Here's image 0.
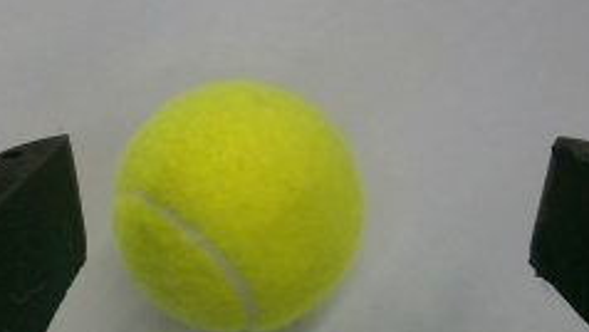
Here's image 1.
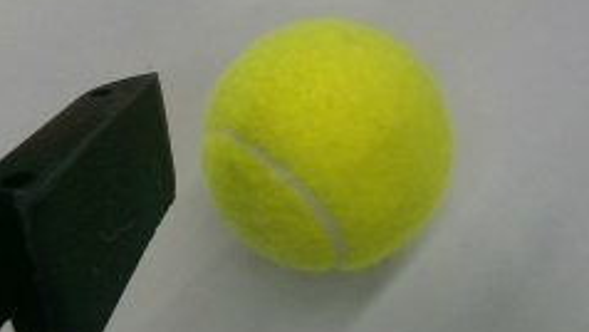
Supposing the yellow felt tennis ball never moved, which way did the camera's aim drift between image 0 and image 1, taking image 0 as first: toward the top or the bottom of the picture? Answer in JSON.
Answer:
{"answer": "the bottom"}
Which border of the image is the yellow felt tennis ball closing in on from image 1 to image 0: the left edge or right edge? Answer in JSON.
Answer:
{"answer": "left edge"}
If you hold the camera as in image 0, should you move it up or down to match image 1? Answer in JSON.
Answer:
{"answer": "down"}
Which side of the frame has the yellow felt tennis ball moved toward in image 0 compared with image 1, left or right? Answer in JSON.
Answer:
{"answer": "left"}
